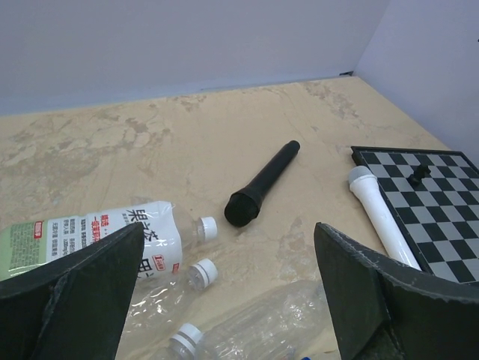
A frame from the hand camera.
(1) After swapping the black microphone located at [243, 206] with the white-and-green carton-like bottle located at [32, 244], is the white-and-green carton-like bottle located at [32, 244] on the left or right side of the black microphone located at [243, 206], as seen by the camera?
Solution: Right
(2) Scanning the photo from top to bottom, do you reach the white microphone located at [363, 183] before the white cap located at [202, 273]?
Solution: Yes
(3) Taking x as the pixel column, increasing rightward, which object would argmin over x return: the white-and-green carton-like bottle located at [32, 244] or the white cap located at [202, 273]?
Solution: The white-and-green carton-like bottle
(4) Sliding the white microphone located at [363, 183] away from the white cap located at [202, 273]? Push it left or right, as the camera sees it?
Solution: Right
(5) If a plate must go to the right of both the white microphone located at [363, 183] and the black microphone located at [243, 206] in the image, which one must it go beside, the white microphone located at [363, 183] or the black microphone located at [243, 206]?
Solution: The white microphone
(6) Scanning the photo from top to bottom, do you reach the white cap located at [202, 273] after the black microphone located at [243, 206]?
Solution: Yes
